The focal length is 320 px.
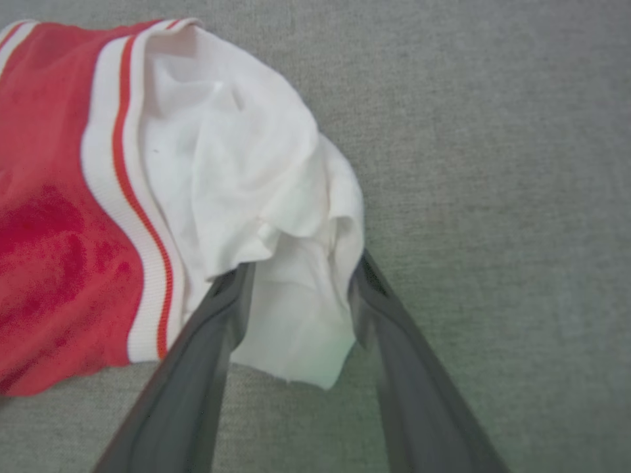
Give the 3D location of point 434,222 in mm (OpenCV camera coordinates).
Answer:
(41, -5, 113)

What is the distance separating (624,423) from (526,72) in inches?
4.91

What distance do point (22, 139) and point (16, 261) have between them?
4.9cm

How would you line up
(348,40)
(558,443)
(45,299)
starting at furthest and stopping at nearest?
(348,40)
(45,299)
(558,443)

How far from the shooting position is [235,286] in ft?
0.288

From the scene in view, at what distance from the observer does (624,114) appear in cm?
11.9

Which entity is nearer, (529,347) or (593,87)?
(529,347)

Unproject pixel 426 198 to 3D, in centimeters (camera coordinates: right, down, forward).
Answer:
(3.9, -1.3, 11.5)

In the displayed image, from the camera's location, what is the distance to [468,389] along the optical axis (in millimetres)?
100

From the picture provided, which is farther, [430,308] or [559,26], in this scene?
[559,26]

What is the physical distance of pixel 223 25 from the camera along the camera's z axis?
14.5 centimetres

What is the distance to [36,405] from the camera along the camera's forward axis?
0.111 metres

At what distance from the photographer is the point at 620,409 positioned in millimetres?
95

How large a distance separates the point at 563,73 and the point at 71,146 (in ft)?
0.611

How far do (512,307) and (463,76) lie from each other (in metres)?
0.090

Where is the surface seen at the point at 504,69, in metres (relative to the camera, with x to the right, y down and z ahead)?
(0.075, -0.067, 0.128)

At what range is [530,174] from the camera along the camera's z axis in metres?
0.115

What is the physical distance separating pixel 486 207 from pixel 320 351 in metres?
0.075

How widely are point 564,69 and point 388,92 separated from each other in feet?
0.229

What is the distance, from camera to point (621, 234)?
0.354 ft

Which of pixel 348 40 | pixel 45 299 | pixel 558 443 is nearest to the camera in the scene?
pixel 558 443

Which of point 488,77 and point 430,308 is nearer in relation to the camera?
point 430,308

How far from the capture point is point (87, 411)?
10.8 cm
